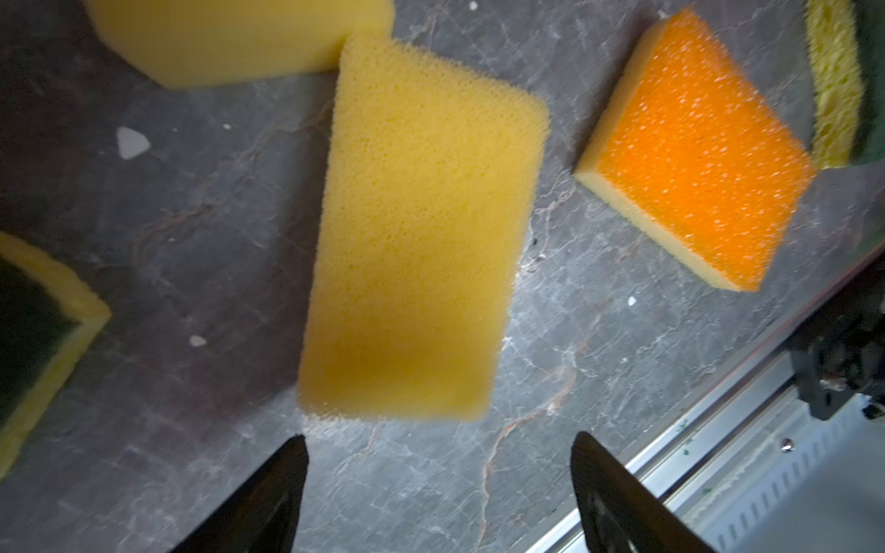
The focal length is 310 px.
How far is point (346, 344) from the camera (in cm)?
9.9
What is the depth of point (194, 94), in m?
0.100
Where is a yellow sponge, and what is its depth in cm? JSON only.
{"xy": [440, 135], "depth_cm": 9.7}
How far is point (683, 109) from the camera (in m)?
0.130
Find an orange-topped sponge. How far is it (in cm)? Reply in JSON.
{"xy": [693, 160], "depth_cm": 13.5}
